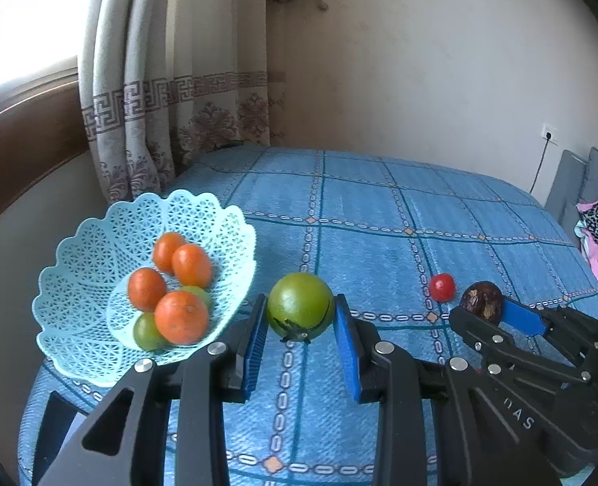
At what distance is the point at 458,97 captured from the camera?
2.771ft

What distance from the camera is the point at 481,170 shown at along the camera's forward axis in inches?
40.28

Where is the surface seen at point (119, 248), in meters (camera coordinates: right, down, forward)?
(-0.201, 0.007, 0.226)

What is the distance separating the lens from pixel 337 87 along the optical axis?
94.1cm

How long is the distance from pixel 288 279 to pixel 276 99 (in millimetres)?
1074

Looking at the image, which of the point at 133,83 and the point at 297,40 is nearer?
the point at 133,83

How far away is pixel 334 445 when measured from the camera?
0.394 ft

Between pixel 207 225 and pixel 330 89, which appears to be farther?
pixel 330 89

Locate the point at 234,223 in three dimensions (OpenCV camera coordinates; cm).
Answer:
(-5.9, -1.8, 22.4)

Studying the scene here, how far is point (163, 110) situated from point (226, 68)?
26.5 cm

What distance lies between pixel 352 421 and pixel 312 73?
116.7 cm

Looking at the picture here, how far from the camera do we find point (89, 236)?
199mm

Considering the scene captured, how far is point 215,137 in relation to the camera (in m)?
0.555

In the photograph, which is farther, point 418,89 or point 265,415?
point 418,89

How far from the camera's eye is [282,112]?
1019mm

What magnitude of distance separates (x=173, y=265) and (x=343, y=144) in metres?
1.071

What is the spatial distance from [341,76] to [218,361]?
3.795 feet

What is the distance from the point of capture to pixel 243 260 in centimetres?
19.7

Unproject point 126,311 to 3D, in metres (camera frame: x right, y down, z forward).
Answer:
(-0.160, 0.064, 0.184)

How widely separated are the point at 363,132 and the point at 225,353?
3.822ft

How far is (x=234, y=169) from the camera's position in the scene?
1.351 ft

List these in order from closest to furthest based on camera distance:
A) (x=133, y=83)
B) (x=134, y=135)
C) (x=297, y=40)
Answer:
(x=133, y=83) < (x=134, y=135) < (x=297, y=40)

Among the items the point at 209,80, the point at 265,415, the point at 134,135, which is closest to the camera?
the point at 265,415
